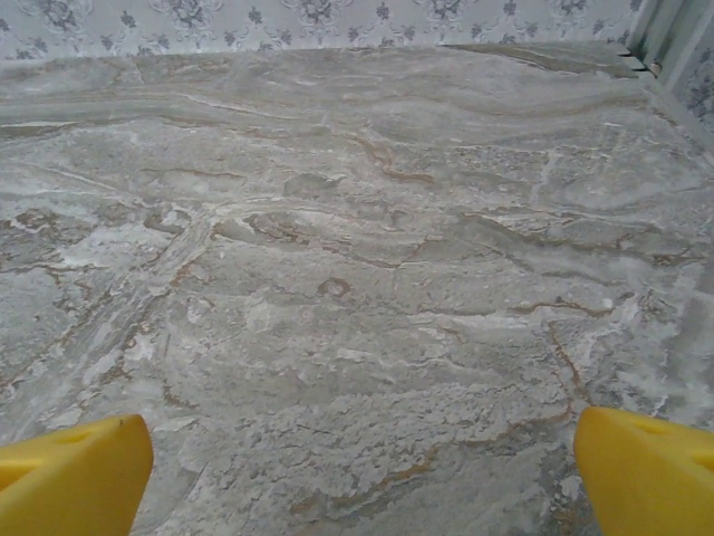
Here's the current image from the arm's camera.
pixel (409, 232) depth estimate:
227 millimetres
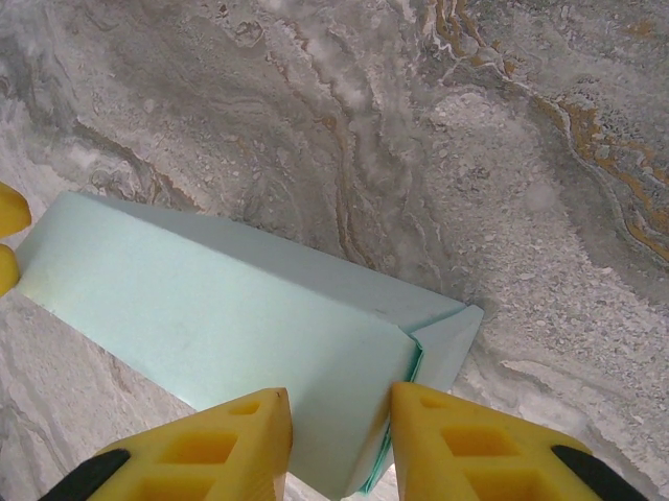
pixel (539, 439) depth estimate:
65 millimetres
